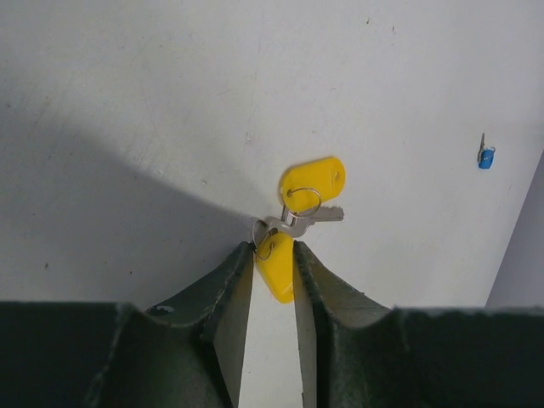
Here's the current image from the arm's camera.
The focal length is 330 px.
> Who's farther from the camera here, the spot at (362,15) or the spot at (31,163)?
the spot at (362,15)
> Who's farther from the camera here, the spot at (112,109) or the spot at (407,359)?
the spot at (112,109)
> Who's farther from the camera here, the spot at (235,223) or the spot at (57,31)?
the spot at (235,223)
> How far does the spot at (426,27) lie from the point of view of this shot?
8.6 in
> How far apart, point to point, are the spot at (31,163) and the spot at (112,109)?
1.0 in
